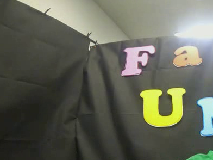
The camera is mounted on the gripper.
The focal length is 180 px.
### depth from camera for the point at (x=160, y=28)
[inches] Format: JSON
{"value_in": 123.4}

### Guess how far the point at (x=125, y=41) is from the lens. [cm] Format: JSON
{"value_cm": 170.1}

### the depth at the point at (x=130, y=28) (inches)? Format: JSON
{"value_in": 129.0}

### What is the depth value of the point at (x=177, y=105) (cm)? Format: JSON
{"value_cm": 115.3}

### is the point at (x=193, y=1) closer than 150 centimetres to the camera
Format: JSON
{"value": false}

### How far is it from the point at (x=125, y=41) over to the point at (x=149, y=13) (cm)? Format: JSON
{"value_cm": 150.1}

